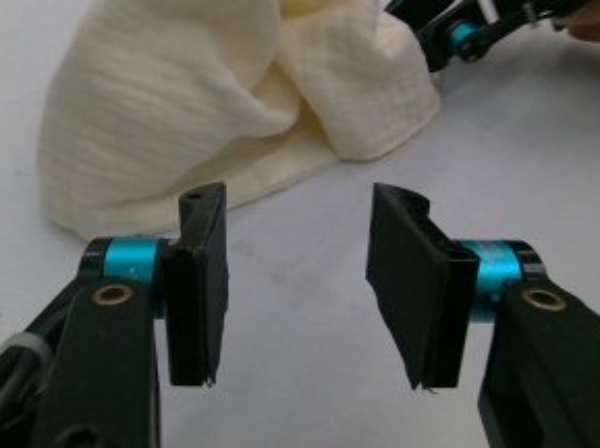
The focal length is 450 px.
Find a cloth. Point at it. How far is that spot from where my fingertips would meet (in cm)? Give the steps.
Where the fingertips would meet: pixel (296, 224), depth ≈ 11.2 cm
Cloth: pixel (241, 77), depth ≈ 17.4 cm
Ahead = object depth - fingertip depth = 17.4 - 11.2 = 6.2 cm
Right of the fingertips ≈ -1.5 cm
Down from the fingertips ≈ -5.3 cm
Total distance = sqrt(ahead^2 + right^2 + down^2) = sqrt(6.2^2 + (-1.5)^2 + (-5.3)^2) = 8.3 cm
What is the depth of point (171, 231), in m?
0.18
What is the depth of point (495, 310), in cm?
7.6
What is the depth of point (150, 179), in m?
0.17
